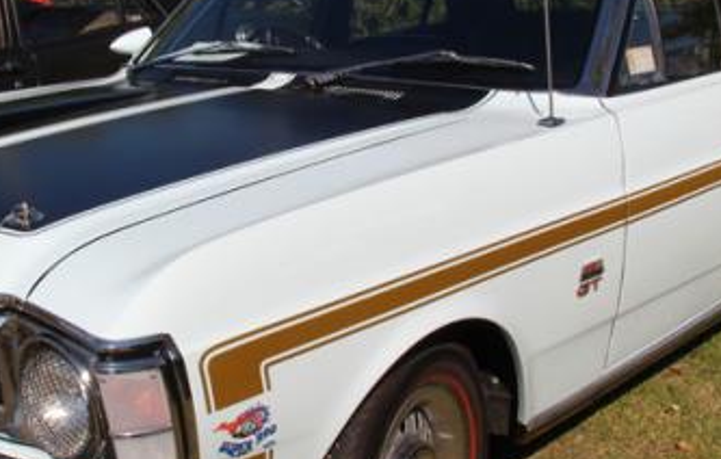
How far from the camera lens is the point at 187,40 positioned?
4.29 meters

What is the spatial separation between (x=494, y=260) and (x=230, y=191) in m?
0.68

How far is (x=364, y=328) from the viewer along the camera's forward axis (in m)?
2.65

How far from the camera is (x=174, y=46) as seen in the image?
14.1 feet

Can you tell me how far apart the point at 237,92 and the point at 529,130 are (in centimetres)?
97

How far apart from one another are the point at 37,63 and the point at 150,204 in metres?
3.61

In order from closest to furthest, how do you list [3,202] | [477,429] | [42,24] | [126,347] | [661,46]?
[126,347] → [3,202] → [477,429] → [661,46] → [42,24]

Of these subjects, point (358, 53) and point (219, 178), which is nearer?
point (219, 178)

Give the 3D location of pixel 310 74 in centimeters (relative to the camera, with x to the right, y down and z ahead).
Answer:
(-15, -47, 378)

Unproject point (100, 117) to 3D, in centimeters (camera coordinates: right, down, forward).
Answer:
(-75, -32, 352)

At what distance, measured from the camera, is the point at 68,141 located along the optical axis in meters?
3.24

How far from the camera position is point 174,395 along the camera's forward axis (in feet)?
7.46

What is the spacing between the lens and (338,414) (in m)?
2.63

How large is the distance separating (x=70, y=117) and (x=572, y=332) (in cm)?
154

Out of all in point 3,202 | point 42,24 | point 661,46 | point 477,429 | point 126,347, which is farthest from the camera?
point 42,24

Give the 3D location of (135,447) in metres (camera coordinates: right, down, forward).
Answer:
(-0.42, 0.40, 2.29)

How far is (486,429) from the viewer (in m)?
3.24

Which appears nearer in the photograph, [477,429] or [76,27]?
[477,429]

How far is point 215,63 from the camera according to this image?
13.3 feet

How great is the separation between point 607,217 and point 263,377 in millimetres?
1301

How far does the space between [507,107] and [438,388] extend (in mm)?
880

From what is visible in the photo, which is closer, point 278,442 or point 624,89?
point 278,442

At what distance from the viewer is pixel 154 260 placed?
7.77 feet
